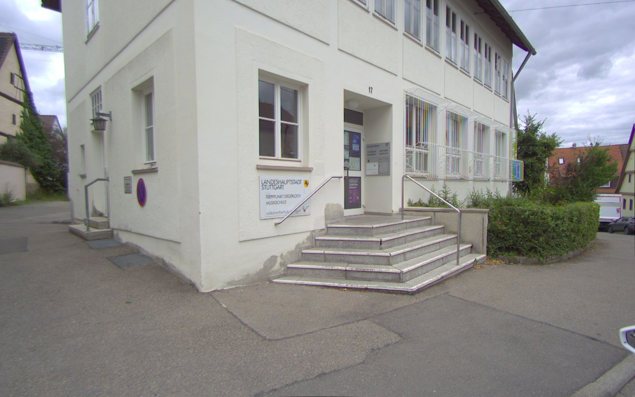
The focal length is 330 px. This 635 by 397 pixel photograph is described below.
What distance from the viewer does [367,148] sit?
8.13m

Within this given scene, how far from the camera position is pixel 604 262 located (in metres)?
7.88

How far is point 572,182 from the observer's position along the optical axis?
17.2m

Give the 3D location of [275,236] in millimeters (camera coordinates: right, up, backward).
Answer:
(-717, -555, -5302)

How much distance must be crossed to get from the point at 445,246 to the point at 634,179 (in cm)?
4002

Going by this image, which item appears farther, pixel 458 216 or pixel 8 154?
pixel 8 154

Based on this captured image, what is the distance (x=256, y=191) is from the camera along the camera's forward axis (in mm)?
4964

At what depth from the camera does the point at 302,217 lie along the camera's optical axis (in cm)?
574

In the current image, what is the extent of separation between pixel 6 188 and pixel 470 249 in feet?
93.4

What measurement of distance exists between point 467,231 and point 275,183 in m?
4.51

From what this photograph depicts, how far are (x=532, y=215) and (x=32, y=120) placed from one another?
38.6 m

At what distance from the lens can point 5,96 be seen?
85.2ft

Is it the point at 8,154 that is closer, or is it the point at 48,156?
the point at 8,154

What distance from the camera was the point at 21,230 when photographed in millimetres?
8612

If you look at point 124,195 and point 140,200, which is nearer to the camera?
point 140,200

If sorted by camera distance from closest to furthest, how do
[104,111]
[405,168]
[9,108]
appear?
[104,111], [405,168], [9,108]

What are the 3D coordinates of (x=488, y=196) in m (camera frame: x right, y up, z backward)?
(5.86, 0.15, -11.35)

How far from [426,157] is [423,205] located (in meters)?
2.46

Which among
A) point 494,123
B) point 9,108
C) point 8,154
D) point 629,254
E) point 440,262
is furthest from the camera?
point 9,108

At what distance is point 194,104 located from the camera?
168 inches

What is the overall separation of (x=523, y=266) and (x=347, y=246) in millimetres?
3736

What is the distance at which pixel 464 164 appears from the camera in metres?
11.3

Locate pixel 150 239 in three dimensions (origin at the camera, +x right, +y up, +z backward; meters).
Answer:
(-2.85, -0.62, -5.47)
